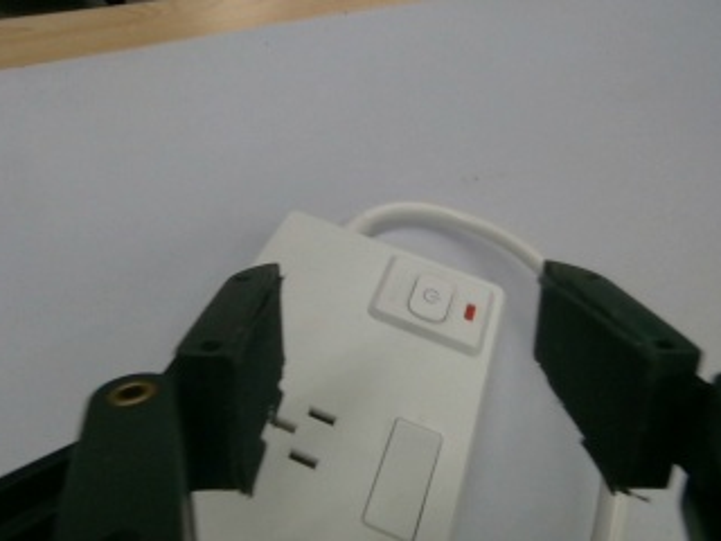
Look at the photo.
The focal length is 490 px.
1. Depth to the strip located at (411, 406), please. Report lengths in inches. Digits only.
6
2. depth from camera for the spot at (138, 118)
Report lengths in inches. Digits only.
9
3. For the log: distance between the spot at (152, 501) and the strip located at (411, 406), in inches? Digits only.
4
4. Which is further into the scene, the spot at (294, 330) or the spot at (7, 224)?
spot at (7, 224)
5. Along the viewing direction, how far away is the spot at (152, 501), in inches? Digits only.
2
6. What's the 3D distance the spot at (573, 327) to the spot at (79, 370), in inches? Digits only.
6
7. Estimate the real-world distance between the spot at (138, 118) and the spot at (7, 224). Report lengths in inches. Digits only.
3
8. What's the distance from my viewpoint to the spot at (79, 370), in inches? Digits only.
6
